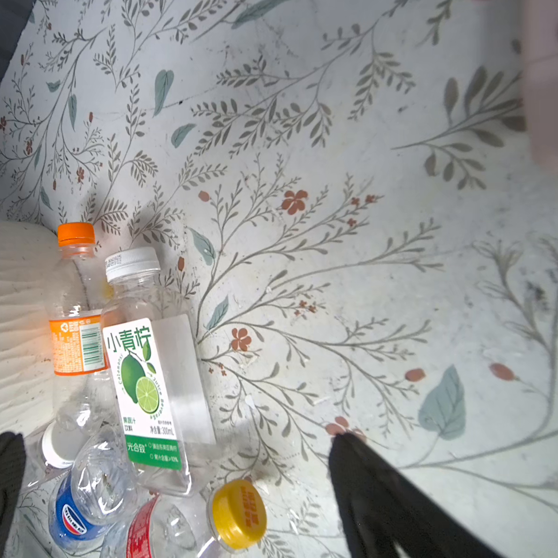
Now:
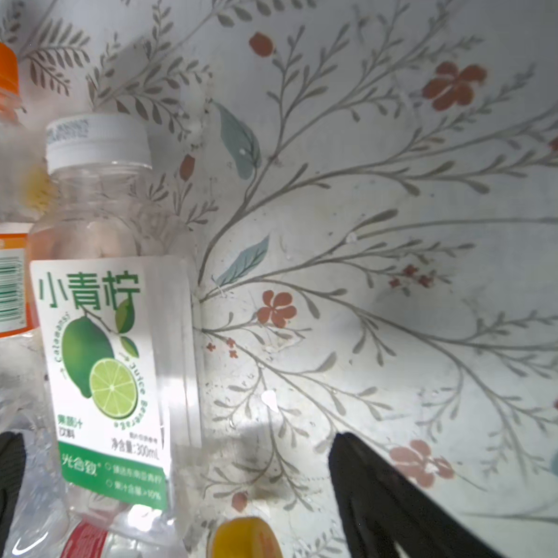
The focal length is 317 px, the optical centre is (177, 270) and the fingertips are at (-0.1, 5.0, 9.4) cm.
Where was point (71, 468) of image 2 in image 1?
[132, 451]
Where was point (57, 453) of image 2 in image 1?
[125, 442]
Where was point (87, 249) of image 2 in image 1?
[129, 318]
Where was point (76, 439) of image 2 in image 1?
[133, 431]
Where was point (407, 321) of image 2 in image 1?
[310, 335]
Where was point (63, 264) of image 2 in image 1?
[116, 327]
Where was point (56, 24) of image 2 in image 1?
[111, 201]
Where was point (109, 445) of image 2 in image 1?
[149, 431]
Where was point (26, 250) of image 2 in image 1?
[100, 323]
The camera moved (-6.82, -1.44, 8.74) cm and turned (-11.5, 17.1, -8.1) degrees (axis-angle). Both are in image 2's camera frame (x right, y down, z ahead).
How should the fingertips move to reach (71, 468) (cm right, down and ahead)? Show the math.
In image 1: (132, 451)
Lens distortion: small
Without the rotation = (132, 451) rotated by (11.5, -17.1, 8.1) degrees = (15, 373)
Disparity in y = 373 - 468 = -95 px
Pixels from centre = 373 - 270 = 103 px
Depth = (focal length × move down - pixels from centre × move ahead) / disparity = (317 × (-1.44) - 103 × 8.74) / (-95) = (-456.48 - 900.22) / (-95) = -1356.7 / (-95) = 14.3 cm
Right of the camera ≈ -4.8 cm
Down from the camera ≈ 8.4 cm
Offset = (right, down, depth) - fingertips = (-4.8, 8.4, 14.3) - (-0.1, 5.0, 9.4) = (-4.7, 3.4, 4.9) cm
Between the fingers? no
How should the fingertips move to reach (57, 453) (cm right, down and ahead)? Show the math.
In image 1: (125, 442)
Lens distortion: small
Without the rotation = (125, 442) rotated by (11.5, -17.1, 8.1) degrees = (8, 364)
Disparity in y = 364 - 453 = -89 px
Pixels from centre = 364 - 270 = 94 px
Depth = (focal length × move down - pixels from centre × move ahead) / disparity = (317 × (-1.44) - 94 × 8.74) / (-89) = (-456.48 - 821.56) / (-89) = -1278.04 / (-89) = 14.4 cm
Right of the camera ≈ -5.4 cm
Down from the camera ≈ 7.8 cm
Offset = (right, down, depth) - fingertips = (-5.4, 7.8, 14.4) - (-0.1, 5.0, 9.4) = (-5.3, 2.8, 5.0) cm
Between the fingers? no
